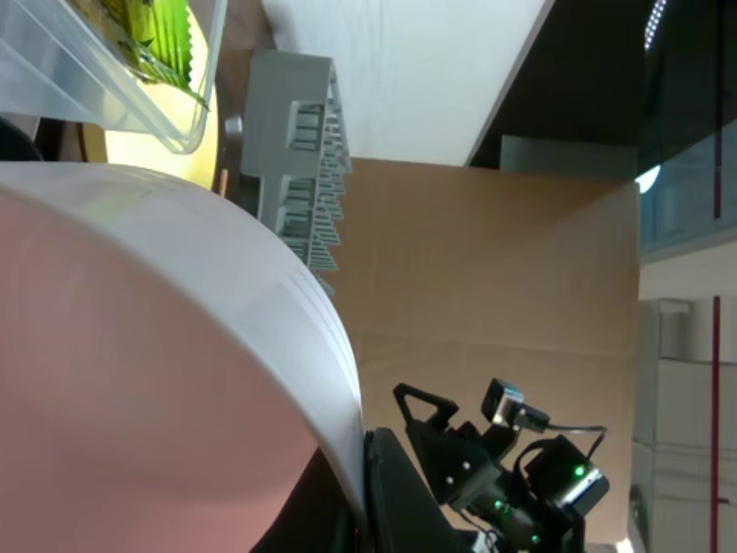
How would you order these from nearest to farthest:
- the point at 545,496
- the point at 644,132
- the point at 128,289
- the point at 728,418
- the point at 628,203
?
1. the point at 128,289
2. the point at 545,496
3. the point at 644,132
4. the point at 628,203
5. the point at 728,418

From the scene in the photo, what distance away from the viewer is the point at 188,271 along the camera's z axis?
6.3 centimetres

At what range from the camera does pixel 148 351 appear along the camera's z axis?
11.2cm

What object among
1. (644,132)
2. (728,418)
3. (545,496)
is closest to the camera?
(545,496)

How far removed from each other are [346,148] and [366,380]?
20.30 inches

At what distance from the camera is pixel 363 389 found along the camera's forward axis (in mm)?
1133

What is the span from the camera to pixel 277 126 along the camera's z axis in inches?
24.17

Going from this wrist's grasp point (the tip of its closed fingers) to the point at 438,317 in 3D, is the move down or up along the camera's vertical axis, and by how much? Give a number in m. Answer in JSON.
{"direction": "down", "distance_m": 0.059}

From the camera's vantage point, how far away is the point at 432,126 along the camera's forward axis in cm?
99.0

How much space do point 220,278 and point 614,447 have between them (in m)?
1.240

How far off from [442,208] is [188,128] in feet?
3.247

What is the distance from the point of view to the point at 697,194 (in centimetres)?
198.6

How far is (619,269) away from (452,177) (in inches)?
16.91

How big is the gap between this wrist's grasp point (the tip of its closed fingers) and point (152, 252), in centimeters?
5.5

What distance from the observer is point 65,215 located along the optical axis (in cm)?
5.7

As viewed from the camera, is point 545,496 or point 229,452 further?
point 545,496

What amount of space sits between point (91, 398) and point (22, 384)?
1.5cm

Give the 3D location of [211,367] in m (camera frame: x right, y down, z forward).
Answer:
(-0.035, 0.021, 0.111)

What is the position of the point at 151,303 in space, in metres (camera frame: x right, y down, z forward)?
(-0.046, 0.006, 0.104)

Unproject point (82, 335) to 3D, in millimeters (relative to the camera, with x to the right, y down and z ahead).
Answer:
(-65, 13, 111)

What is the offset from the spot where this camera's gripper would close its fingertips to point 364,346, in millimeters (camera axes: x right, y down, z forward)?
(-5, 125, 1042)

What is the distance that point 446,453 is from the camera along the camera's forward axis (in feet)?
1.597

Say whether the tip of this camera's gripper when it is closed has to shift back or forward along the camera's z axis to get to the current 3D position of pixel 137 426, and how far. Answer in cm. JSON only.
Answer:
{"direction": "forward", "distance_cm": 2.8}

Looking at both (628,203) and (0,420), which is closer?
(0,420)

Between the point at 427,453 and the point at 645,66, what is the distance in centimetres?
72.8

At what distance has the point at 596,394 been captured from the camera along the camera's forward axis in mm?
1118

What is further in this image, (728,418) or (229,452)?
(728,418)
